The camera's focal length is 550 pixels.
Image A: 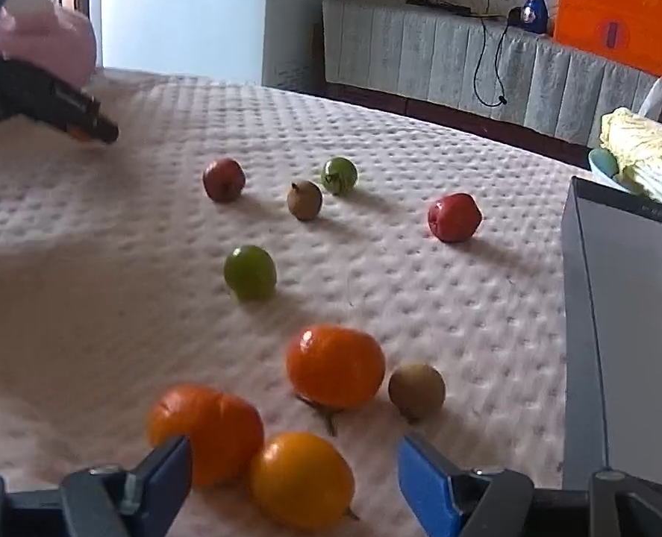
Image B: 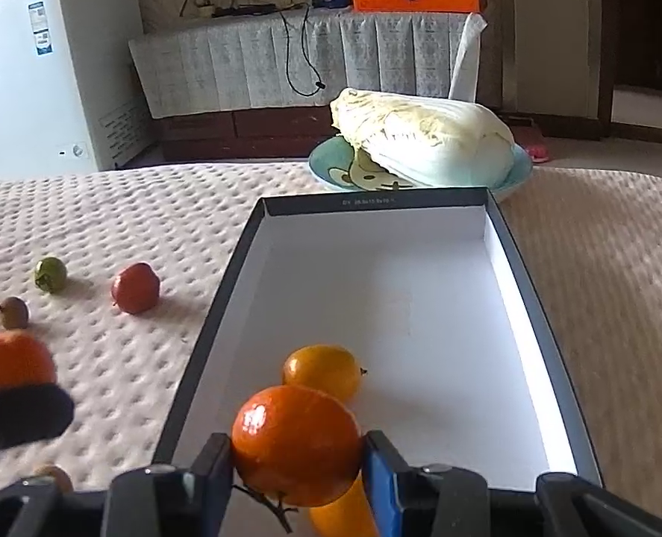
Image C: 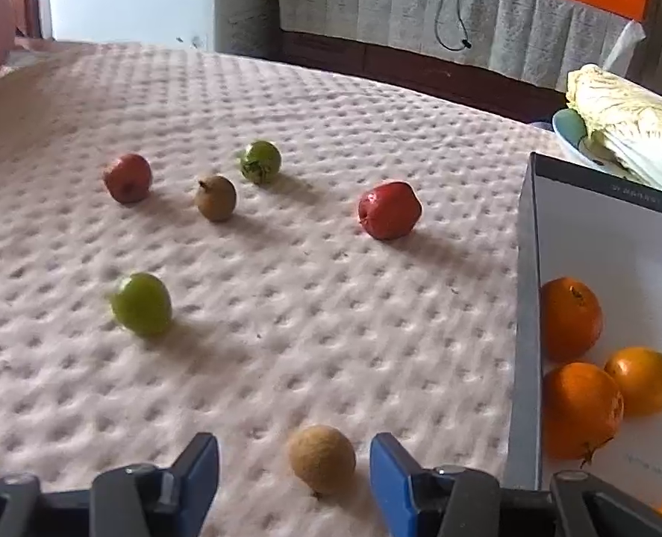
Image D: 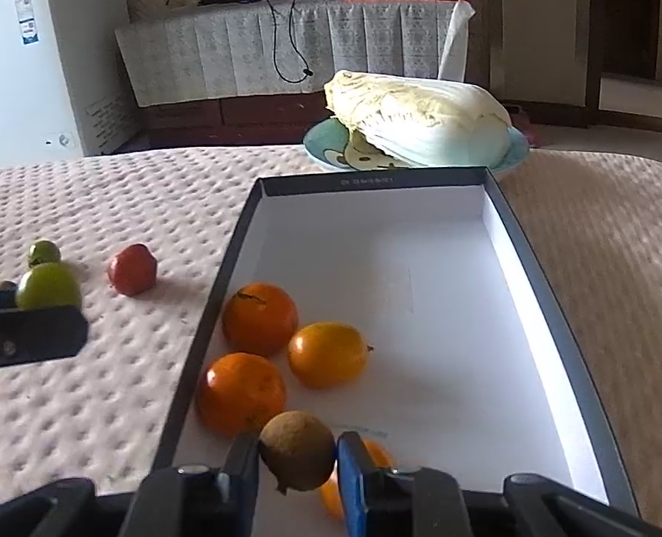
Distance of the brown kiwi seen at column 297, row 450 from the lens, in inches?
I'd estimate 5.3 inches.
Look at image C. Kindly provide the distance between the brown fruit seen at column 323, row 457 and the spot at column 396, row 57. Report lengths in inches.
I get 71.0 inches.
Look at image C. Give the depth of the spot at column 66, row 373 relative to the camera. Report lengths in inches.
Approximately 8.7 inches.
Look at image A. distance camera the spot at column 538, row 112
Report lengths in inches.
67.1 inches.
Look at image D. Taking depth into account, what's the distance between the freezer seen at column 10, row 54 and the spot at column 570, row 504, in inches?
Roughly 83.8 inches in a straight line.
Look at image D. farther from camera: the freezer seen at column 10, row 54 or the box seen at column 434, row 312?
The freezer is farther.
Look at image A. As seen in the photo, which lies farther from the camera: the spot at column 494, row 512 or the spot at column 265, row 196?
The spot at column 265, row 196 is deeper.
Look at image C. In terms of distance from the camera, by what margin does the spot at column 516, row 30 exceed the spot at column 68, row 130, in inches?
44.7 inches farther.
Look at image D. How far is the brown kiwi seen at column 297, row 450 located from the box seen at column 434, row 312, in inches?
It's about 8.1 inches.
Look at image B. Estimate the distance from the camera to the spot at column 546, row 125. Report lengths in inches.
80.5 inches.
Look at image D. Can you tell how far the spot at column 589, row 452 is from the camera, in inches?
Approximately 7.9 inches.
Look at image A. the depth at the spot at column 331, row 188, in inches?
The spot at column 331, row 188 sits about 16.4 inches away.
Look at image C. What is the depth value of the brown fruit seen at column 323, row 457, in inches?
7.2 inches, roughly.
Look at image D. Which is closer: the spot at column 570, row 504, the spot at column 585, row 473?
the spot at column 570, row 504
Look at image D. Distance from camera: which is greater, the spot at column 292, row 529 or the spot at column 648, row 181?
The spot at column 648, row 181 is the more distant one.
